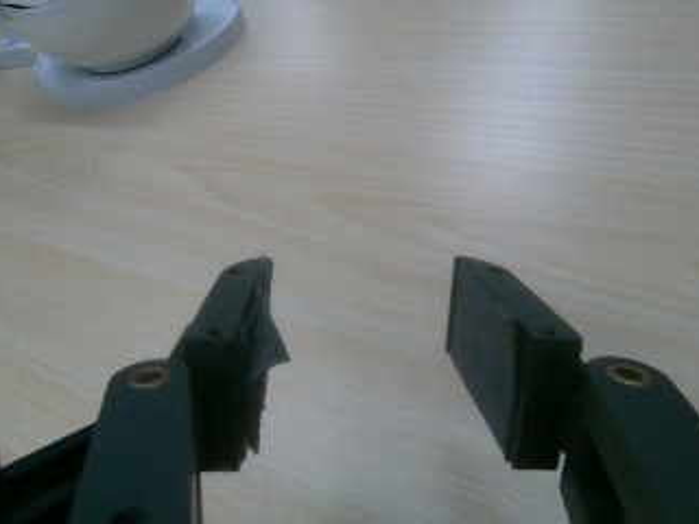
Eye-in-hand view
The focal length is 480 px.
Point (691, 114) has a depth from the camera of 22.7 centimeters.
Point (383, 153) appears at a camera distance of 24.3 centimeters.
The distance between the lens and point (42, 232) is 24.5 centimeters.
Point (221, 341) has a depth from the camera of 7.1 centimeters.
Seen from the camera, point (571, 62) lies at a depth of 26.9 centimeters.
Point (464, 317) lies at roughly 10.5 centimeters from the camera.
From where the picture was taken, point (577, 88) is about 25.3 centimeters away.
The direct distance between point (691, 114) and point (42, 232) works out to 32.7 centimeters.
